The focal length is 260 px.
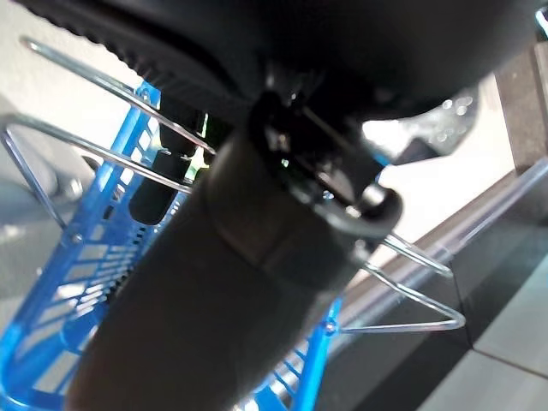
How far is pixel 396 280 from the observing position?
63.4cm

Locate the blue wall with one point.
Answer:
(95, 248)

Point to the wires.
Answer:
[411, 292]

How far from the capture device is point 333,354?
0.517m

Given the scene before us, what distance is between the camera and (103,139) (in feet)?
1.598
